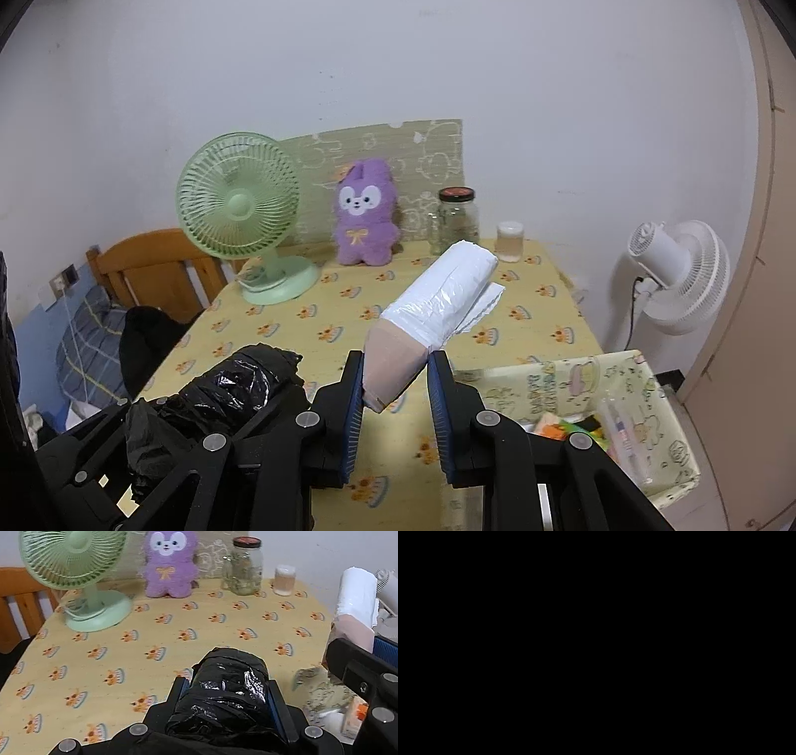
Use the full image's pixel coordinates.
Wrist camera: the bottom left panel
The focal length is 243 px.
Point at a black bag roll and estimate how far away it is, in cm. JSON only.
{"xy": [229, 689], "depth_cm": 9.6}
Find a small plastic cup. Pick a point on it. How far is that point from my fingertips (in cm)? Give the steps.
Where the fingertips would meet: pixel (223, 685), depth ≈ 13.1 cm
Small plastic cup: pixel (285, 580), depth ≈ 61.7 cm
Forward = object depth - fingertip depth = 61.7 - 13.1 = 48.6 cm
Right of the fingertips ≈ 16.2 cm
Down from the fingertips ≈ -14.4 cm
Total distance = sqrt(forward^2 + right^2 + down^2) = sqrt(48.6^2 + 16.2^2 + (-14.4)^2) = 53.2 cm
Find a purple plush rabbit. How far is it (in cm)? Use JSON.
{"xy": [169, 556], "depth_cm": 56.0}
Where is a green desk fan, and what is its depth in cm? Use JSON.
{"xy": [74, 544], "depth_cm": 33.5}
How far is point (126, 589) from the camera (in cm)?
63.2
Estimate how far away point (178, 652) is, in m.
0.43
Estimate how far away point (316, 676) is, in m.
0.25
